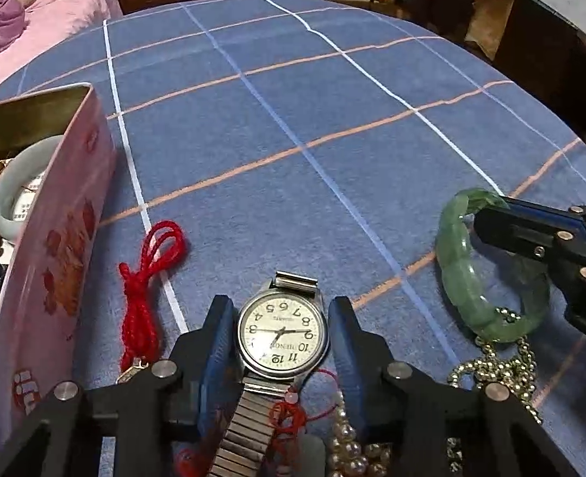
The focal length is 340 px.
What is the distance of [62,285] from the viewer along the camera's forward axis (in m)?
0.11

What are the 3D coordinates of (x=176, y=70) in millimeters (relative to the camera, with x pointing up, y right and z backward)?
(127, -88, -221)

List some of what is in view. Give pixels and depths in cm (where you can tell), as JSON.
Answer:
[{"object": "silvery bead chain", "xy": [501, 370]}, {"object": "pearl necklace", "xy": [349, 471]}, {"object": "wristwatch", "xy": [281, 331], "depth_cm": 11.8}, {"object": "tabletop", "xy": [330, 106], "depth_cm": 20.6}, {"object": "pink tin", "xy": [58, 258], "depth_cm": 10.5}, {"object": "red cord", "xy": [138, 300]}]

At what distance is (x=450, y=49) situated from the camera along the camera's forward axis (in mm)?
272

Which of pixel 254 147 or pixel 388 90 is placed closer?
pixel 254 147

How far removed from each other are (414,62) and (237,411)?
0.28m

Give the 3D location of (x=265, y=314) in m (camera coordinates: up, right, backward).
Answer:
(-0.028, -0.010, -0.122)

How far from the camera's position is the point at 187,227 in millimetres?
149

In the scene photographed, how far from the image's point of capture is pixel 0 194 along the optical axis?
13.0 cm

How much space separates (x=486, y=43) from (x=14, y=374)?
247.0cm

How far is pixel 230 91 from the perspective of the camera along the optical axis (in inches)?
8.24

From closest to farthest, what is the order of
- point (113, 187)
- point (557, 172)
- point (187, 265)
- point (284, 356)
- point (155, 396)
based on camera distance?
point (155, 396)
point (284, 356)
point (187, 265)
point (113, 187)
point (557, 172)

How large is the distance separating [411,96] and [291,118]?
0.10 meters

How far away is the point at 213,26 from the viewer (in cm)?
26.5

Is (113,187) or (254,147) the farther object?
(254,147)

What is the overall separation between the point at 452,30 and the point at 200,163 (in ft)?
4.39

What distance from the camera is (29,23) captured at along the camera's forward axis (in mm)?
742

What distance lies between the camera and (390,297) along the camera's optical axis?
13.6cm
